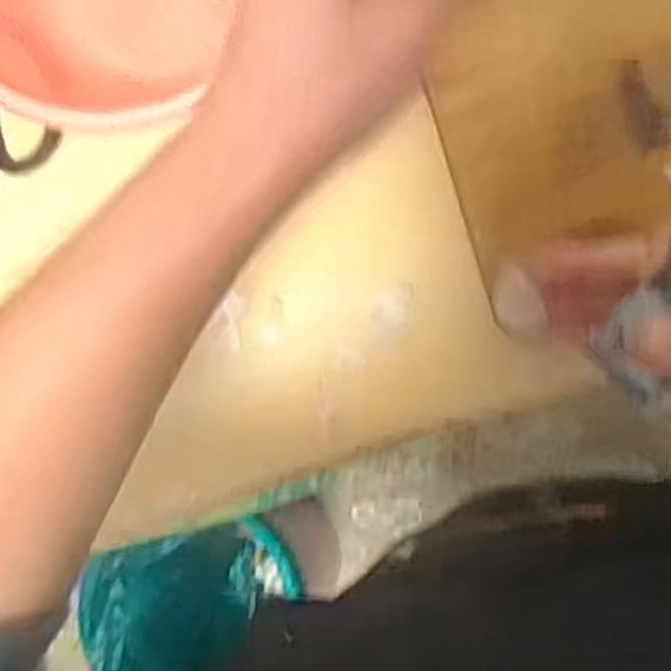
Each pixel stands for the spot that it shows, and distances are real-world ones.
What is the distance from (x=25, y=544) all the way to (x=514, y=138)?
261 mm

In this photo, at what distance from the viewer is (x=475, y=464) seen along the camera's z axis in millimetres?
1249

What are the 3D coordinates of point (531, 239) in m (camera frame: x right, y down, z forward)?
(0.091, -0.044, 0.412)

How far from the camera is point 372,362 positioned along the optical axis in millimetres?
459

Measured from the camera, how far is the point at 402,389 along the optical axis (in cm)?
45.5

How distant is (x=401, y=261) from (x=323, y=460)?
107 mm

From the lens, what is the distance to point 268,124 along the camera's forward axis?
0.264m

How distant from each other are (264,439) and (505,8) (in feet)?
0.790

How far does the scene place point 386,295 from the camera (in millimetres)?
457

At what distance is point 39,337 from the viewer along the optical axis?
27.7cm

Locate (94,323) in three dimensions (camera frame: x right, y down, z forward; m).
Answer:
(-0.066, -0.004, 0.274)

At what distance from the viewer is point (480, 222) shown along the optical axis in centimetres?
41.8

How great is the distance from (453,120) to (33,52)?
0.247 metres

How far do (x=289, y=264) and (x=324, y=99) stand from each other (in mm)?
216

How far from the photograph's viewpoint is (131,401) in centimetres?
29.4

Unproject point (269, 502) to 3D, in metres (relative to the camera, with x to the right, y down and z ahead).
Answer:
(-0.068, 0.186, 1.064)

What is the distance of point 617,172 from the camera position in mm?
397
